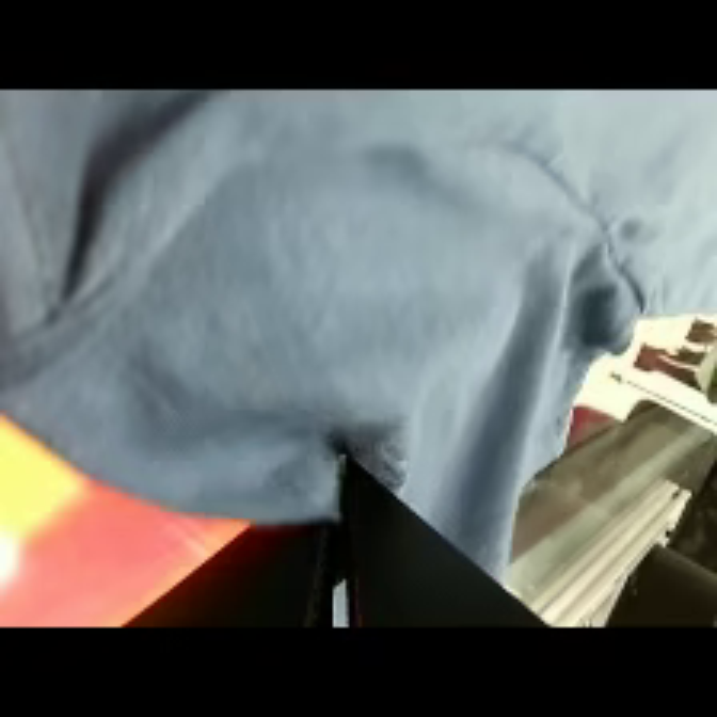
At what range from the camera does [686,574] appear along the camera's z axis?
640mm

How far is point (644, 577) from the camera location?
65.1 cm

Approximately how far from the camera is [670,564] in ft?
2.131
